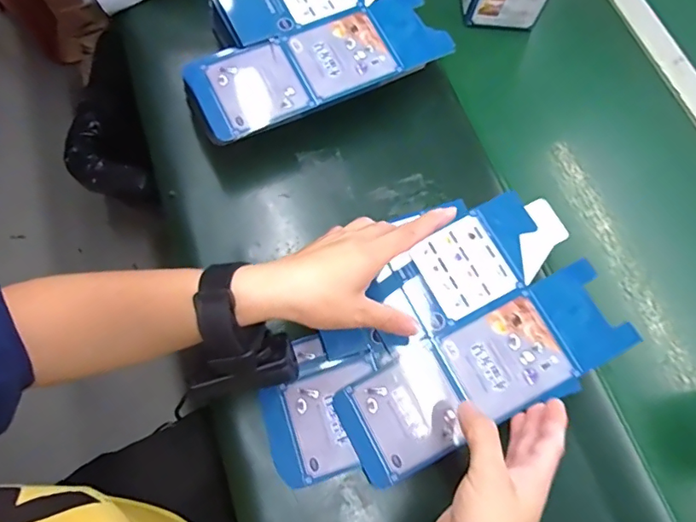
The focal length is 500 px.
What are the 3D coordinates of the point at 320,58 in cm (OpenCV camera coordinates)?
(-2.6, -18.7, 46.2)

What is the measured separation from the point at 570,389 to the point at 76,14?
24.02 inches

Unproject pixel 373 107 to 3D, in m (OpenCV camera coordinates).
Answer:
(0.026, -0.159, 0.516)

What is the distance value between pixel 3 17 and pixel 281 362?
1531 mm

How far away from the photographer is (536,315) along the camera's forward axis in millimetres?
405

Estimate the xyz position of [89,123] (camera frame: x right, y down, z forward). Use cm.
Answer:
(-37.1, -19.7, 71.4)

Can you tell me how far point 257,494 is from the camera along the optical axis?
39.2cm

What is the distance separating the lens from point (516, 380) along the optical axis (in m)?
0.392

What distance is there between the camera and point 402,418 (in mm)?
390

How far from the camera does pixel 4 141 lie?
1.281 metres

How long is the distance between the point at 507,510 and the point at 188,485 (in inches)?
15.75

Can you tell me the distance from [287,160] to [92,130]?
39.3 cm

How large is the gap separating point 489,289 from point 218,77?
0.301 meters

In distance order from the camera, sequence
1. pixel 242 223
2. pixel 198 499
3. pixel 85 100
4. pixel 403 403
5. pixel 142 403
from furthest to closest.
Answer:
1. pixel 142 403
2. pixel 85 100
3. pixel 198 499
4. pixel 242 223
5. pixel 403 403

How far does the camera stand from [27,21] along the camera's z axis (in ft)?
4.389

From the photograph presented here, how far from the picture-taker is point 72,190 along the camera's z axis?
4.212ft

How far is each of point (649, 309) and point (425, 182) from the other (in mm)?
238

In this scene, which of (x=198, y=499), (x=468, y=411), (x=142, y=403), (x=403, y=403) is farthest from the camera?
(x=142, y=403)

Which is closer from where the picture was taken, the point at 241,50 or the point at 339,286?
the point at 339,286

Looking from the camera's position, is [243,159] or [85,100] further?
[85,100]

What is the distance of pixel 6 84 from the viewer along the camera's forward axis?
4.390 ft

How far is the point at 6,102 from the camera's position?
4.355 ft
